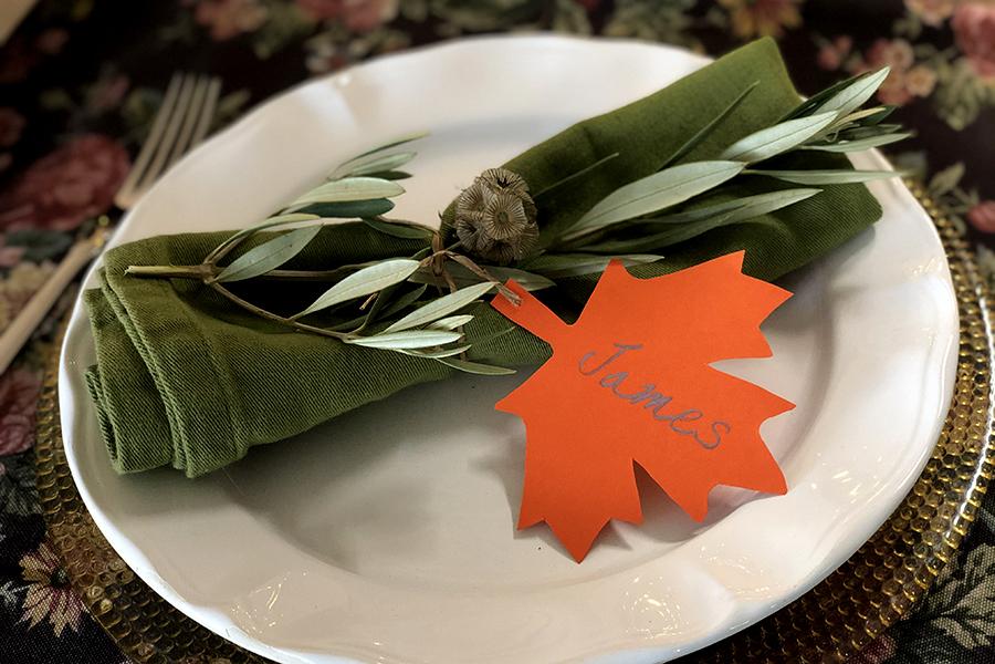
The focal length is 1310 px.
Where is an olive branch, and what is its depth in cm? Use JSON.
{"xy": [514, 228], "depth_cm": 36.4}
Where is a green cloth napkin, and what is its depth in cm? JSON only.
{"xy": [301, 383], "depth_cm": 36.0}
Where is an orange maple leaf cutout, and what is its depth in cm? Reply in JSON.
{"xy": [645, 397], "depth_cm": 36.0}
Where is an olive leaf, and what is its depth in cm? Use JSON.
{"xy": [711, 222], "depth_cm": 38.7}
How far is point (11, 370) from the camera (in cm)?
44.0
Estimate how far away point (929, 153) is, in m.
0.487
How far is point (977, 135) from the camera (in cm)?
49.3
